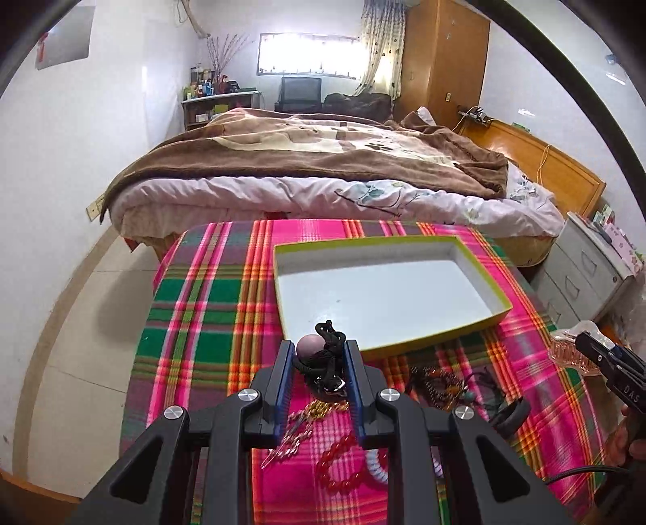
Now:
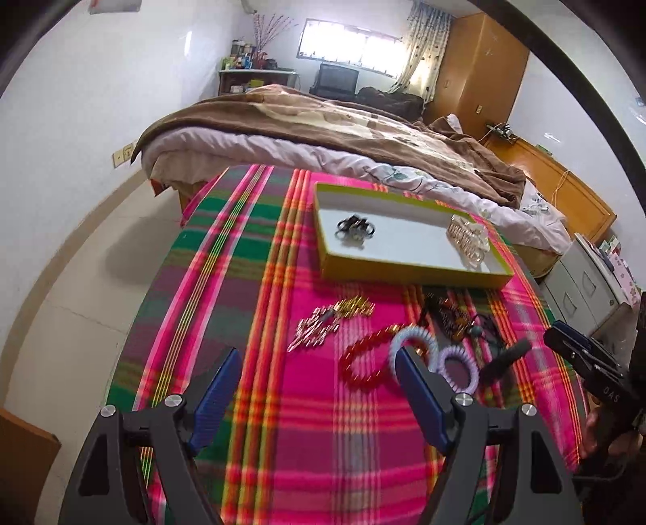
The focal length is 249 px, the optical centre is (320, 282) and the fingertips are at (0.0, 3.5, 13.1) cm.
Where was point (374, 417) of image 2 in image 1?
[356, 513]
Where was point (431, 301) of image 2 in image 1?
[417, 376]
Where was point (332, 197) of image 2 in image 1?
[296, 257]
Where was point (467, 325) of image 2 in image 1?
[459, 391]
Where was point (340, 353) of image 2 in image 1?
[316, 458]
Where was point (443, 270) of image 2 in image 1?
[432, 336]
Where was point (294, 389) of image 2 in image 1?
[274, 500]
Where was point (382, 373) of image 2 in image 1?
[361, 474]
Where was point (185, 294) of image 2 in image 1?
[156, 413]
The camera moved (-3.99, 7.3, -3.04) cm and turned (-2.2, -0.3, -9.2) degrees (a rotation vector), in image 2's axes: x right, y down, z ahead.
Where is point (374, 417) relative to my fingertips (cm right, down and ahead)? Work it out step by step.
Same point in image 1: (356, 513)
Lens distortion: too large to triangulate
Depth ~ 16.2 cm
Right of the camera ~ 4.0 cm
Down from the camera ~ 10.0 cm
Offset = (right, down, depth) - fingertips = (4.0, 10.0, 16.2) - (0.0, 3.5, 13.1) = (4.0, 6.5, 3.1) cm
If I closed now, would that point be between the fingertips? no
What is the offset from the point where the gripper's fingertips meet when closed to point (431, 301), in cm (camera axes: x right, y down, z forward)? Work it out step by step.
Same point in image 1: (417, 376)
Lens distortion: too large to triangulate
Depth ~ 23.9 cm
Right of the camera ~ 11.5 cm
Down from the camera ~ 2.0 cm
Offset = (right, down, depth) - fingertips = (11.5, 2.0, 23.9) - (0.0, 3.5, 13.1) = (11.5, -1.5, 10.8) cm
If I closed now, would that point be between the fingertips? no
